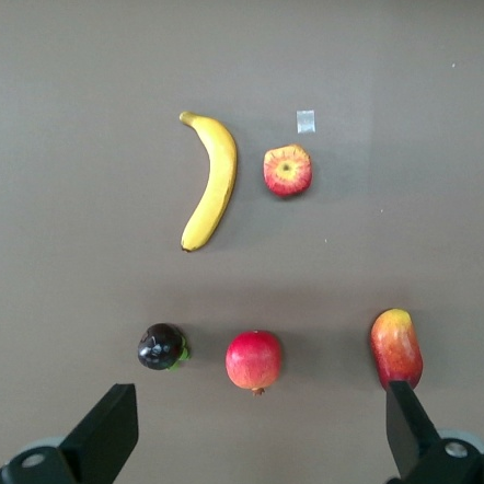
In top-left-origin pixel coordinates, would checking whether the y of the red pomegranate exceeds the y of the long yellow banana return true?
yes
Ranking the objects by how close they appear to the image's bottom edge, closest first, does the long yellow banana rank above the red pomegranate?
no
